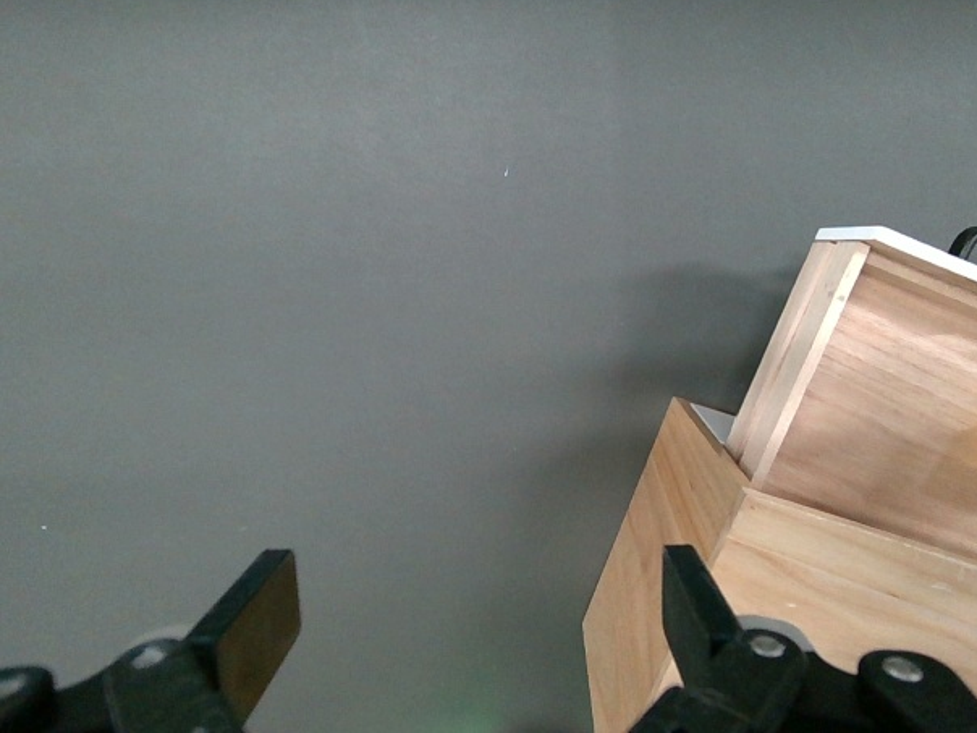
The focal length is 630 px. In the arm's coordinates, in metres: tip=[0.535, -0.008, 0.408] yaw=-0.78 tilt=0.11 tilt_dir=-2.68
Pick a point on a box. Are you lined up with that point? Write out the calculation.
Box: pixel (644, 563)
Where the gripper would land: (527, 332)
Error right in the image ≈ 0.096 m
Error up in the image ≈ -0.178 m
Image right, in the arm's axes = (cos(yaw), sin(yaw)) = (cos(-0.78), sin(-0.78)) = (0.711, -0.703)
Image up, in the arm's axes = (-sin(yaw), cos(yaw)) = (0.703, 0.711)
Move = error right · image right + error up · image up = 0.096 · (0.711, -0.703) + (-0.178) · (0.703, 0.711) = (-0.057, -0.194) m
Goal = tip + move = (0.535, -0.008) + (-0.057, -0.194) = (0.478, -0.202) m
Length of the move = √((-0.057)² + (-0.194)²) = 0.202 m
Lined up (within 0.02 m)? 0.202 ≥ 0.02, so no
